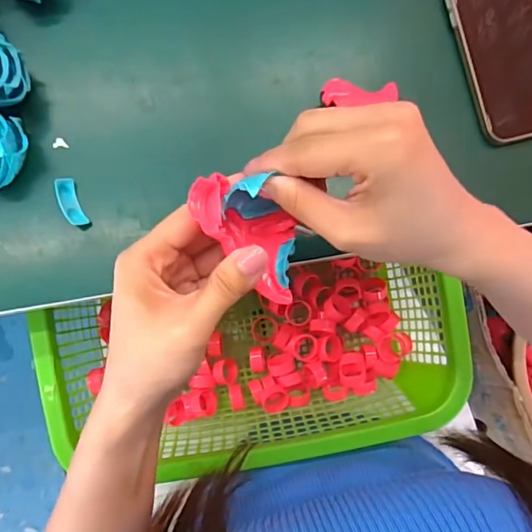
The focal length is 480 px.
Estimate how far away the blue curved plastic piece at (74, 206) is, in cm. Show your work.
Opposite edges: (61, 178), (81, 228)
Real size ≈ 3.7 cm
Size in pixels = √((81 - 61)² + (228 - 178)²) = 54 px
Depth = focal length × real size / size in pixels = 480 × 3.7 / 54 = 32.9 cm
